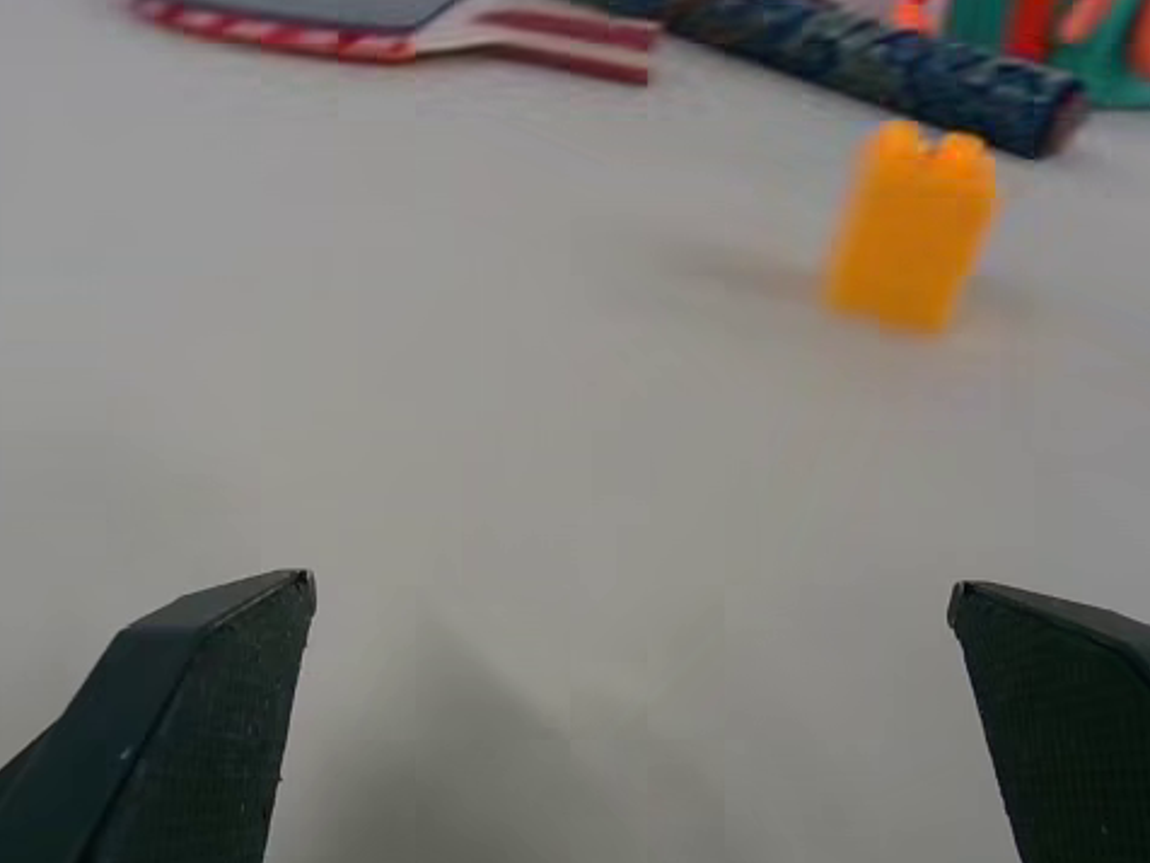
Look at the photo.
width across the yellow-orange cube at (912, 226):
3.4 centimetres.
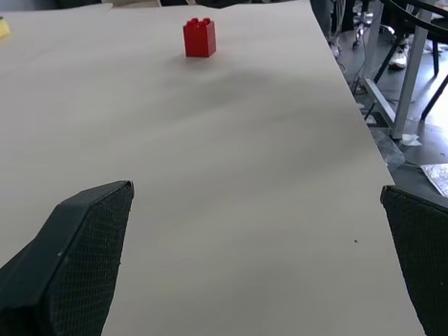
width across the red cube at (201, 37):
3.9 centimetres.
